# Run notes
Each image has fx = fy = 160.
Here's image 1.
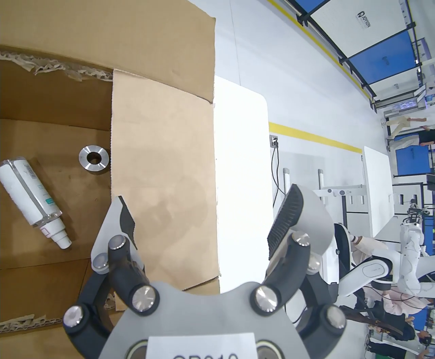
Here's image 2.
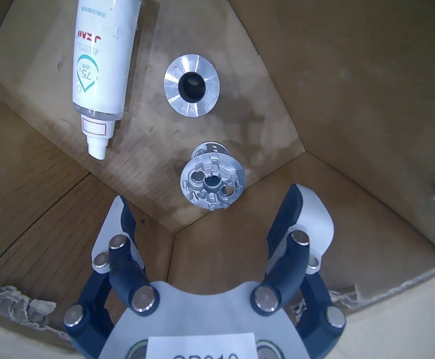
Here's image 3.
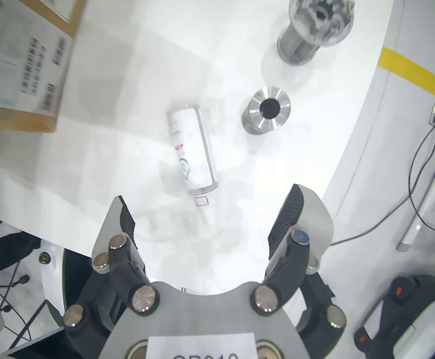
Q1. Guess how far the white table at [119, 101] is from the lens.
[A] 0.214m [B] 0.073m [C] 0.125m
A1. A

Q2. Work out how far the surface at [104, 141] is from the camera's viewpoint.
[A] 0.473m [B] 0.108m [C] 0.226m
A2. C

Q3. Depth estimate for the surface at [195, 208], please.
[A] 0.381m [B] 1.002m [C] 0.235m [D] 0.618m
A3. C

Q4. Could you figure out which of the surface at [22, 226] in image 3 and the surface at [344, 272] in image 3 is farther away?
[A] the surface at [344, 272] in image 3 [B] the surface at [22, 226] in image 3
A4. A

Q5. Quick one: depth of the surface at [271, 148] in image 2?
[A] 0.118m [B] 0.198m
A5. B

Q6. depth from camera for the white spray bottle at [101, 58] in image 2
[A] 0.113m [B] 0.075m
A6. A

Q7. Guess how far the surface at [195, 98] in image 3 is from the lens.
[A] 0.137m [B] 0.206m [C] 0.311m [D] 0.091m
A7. B

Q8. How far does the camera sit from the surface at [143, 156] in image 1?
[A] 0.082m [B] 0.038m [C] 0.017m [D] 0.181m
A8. D

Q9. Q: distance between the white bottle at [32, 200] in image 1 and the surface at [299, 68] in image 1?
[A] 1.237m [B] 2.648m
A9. B

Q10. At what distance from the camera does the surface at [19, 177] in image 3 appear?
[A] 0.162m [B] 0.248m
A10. B

